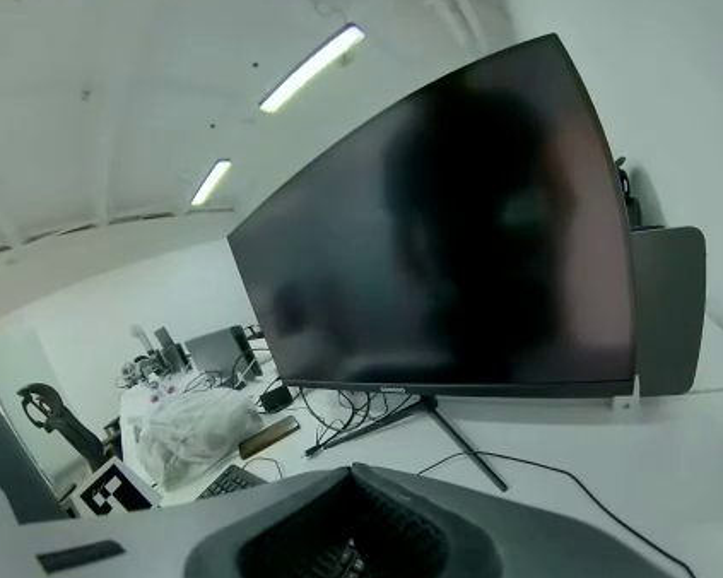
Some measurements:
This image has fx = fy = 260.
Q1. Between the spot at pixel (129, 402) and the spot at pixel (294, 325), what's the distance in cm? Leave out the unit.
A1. 195.2

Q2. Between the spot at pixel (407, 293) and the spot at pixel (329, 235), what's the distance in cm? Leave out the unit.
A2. 14.1

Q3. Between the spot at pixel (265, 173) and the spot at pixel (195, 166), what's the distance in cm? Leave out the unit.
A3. 114.6

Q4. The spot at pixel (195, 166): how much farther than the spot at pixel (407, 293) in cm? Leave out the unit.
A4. 318.3

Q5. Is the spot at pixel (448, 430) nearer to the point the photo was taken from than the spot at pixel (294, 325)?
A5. yes

